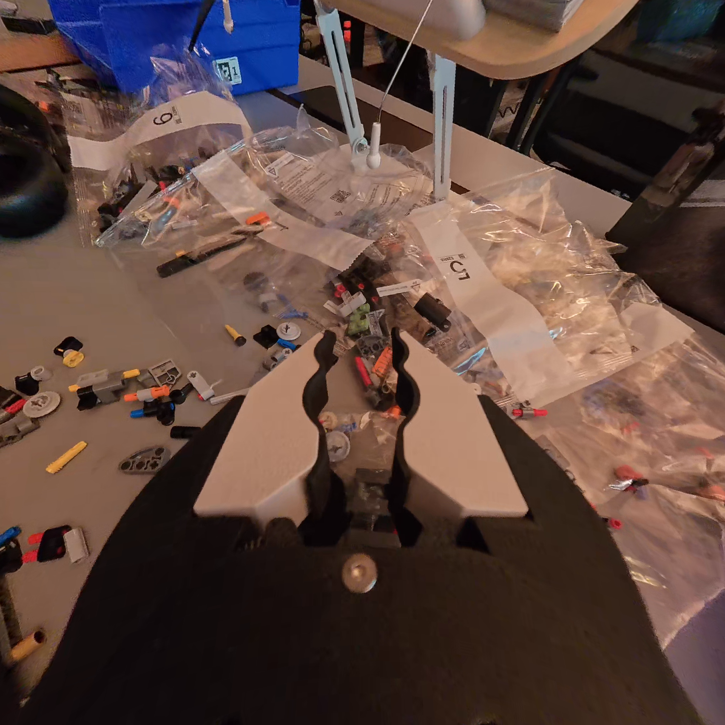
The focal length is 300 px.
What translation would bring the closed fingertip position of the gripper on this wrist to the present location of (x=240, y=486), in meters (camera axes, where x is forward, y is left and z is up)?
(-0.086, 0.027, -0.042)

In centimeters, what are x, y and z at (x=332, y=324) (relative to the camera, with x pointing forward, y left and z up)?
(24.8, 2.5, 3.1)

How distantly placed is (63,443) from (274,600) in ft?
0.735

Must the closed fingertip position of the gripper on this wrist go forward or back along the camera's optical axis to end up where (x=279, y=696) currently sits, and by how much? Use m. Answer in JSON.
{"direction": "back", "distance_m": 0.115}

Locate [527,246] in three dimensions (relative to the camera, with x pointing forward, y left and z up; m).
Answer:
(0.249, -0.135, 0.095)

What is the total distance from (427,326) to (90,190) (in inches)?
13.95

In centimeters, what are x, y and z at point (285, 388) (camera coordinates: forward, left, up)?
(9.5, 2.4, -0.8)

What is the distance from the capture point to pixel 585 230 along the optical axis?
0.271m

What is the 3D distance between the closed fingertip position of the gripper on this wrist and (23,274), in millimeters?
311

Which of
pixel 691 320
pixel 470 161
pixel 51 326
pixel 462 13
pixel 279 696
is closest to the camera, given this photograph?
pixel 279 696

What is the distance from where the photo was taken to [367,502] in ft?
0.552

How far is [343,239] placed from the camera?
0.887 feet

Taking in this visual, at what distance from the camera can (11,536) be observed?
0.159 metres

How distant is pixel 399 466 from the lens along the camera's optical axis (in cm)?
7.4

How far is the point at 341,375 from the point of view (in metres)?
0.230

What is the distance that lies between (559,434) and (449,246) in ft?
0.544

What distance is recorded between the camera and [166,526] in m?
0.059

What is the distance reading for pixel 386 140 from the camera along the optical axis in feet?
1.478

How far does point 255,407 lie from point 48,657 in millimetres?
172

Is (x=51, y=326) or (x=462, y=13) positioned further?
(x=51, y=326)

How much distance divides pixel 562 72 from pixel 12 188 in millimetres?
1318

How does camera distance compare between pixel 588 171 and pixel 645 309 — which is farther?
pixel 588 171

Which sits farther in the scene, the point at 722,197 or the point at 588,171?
the point at 588,171

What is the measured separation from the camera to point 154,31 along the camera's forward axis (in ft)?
1.231

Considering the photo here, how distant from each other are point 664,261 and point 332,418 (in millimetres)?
349

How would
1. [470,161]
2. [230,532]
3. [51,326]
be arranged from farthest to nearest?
[470,161]
[51,326]
[230,532]

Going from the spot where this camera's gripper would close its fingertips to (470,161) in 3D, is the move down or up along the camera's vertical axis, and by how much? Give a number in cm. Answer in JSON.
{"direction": "up", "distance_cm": 27.4}
